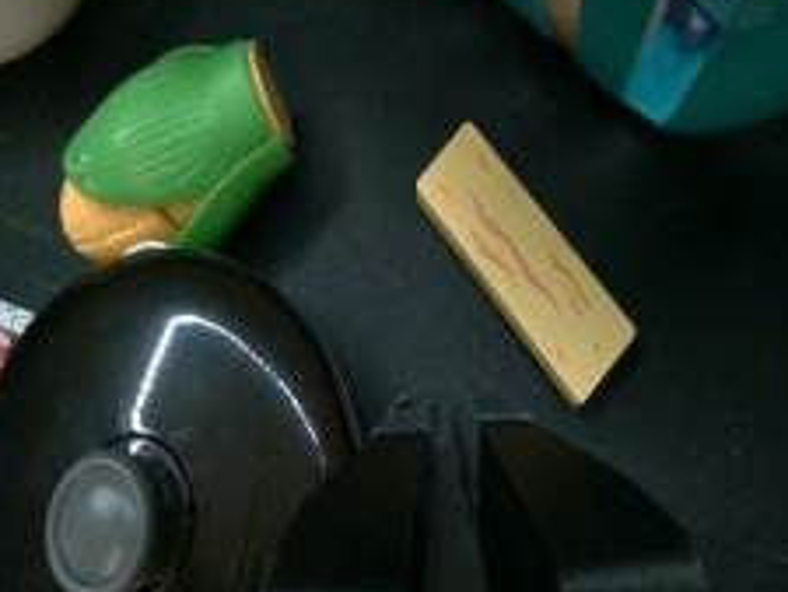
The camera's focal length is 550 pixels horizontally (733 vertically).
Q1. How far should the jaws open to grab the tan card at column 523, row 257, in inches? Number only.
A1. 1.0

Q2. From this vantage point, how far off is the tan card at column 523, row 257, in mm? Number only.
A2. 169

